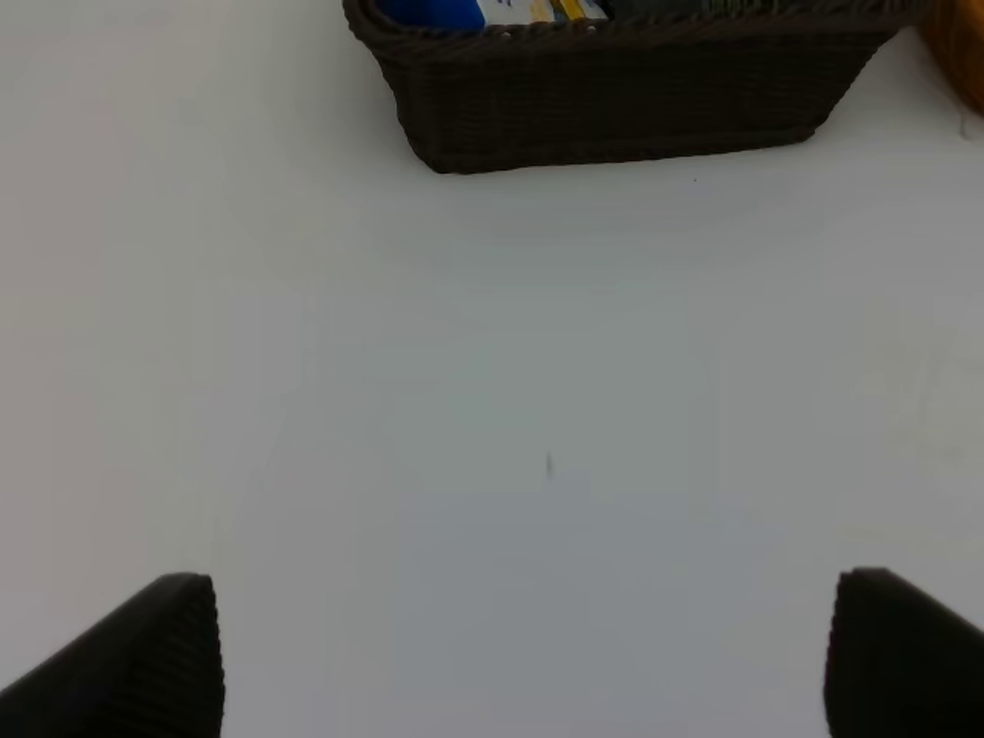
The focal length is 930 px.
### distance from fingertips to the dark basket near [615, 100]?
40.1 cm

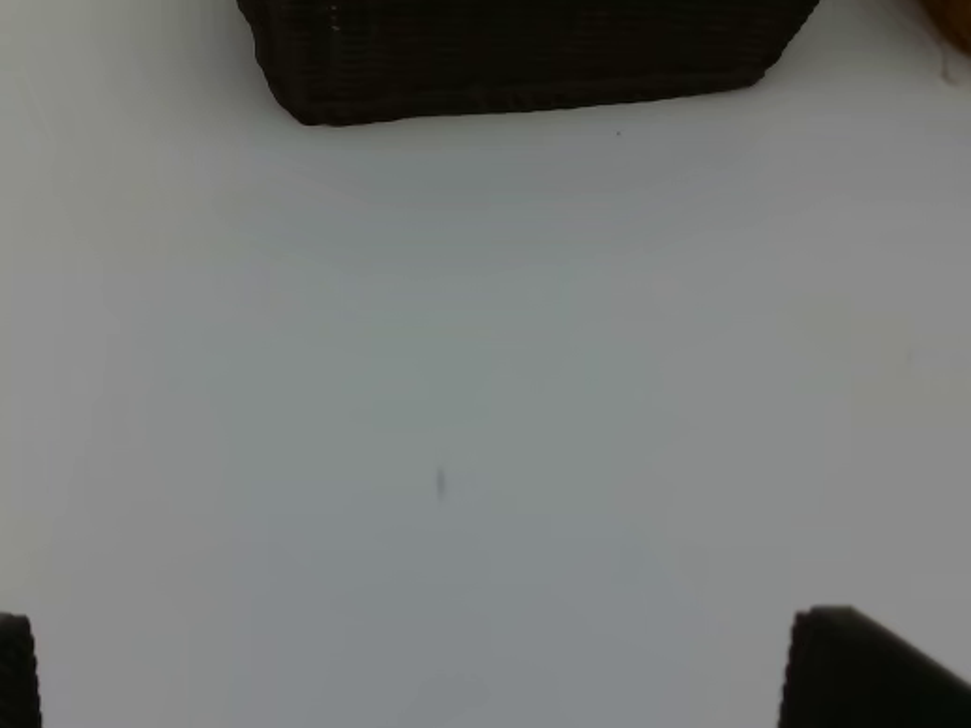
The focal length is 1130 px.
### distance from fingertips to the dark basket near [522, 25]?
39.7 cm

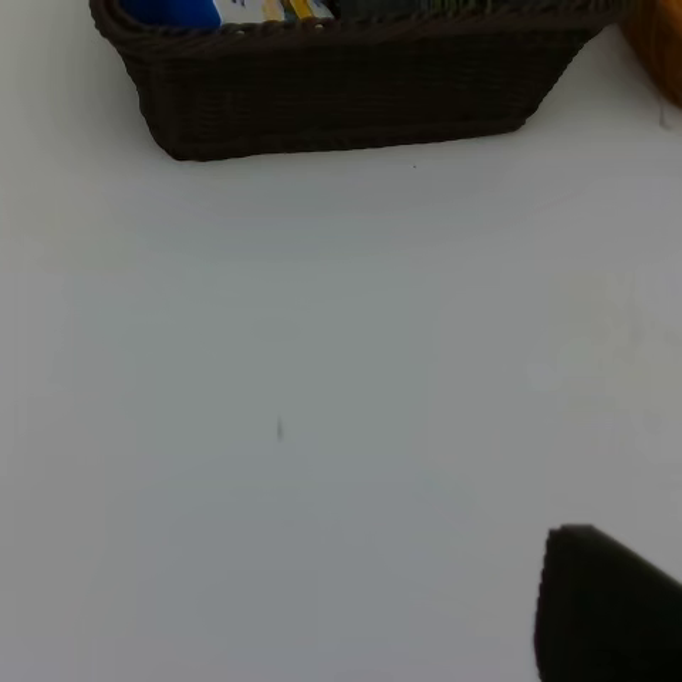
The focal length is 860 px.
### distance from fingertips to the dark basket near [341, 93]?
40.1 cm

